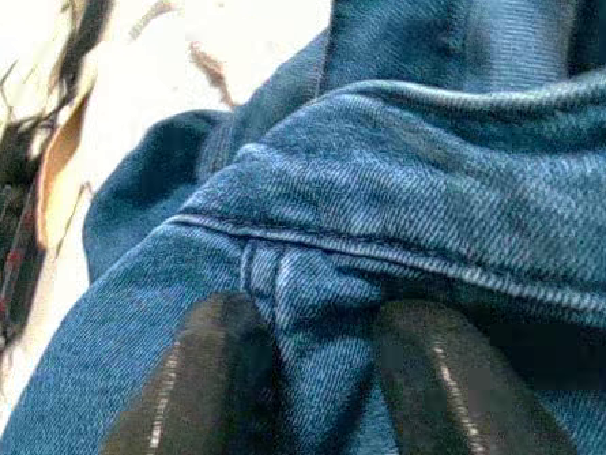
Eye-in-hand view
which one closer to camera, pixel (53, 372) or the denim at (450, 203)?
[1] the denim at (450, 203)
[2] pixel (53, 372)
-> [1] the denim at (450, 203)
Give the depth of pixel (526, 188) relative to the camera.
[1] 9 cm
[2] 5 cm
-> [1] 9 cm
Quick one: pixel (153, 418) nearer the lens than pixel (194, 101)?
[1] No
[2] Yes
-> [2] Yes
Pixel (561, 34) further away than pixel (279, 8)?
[1] Yes
[2] No
-> [2] No
Guess how far pixel (229, 380) is from the lens.
[1] 7 cm
[2] 24 cm
[3] 13 cm
-> [1] 7 cm
